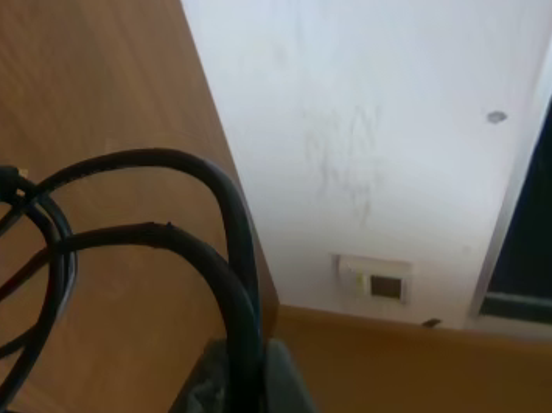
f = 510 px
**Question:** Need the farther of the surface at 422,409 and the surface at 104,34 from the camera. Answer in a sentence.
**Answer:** I'd go with the surface at 422,409.

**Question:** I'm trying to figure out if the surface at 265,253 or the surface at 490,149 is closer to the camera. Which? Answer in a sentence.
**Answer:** The surface at 490,149 is the nearer one.

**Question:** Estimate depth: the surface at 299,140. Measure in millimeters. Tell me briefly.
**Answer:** Roughly 663 mm.

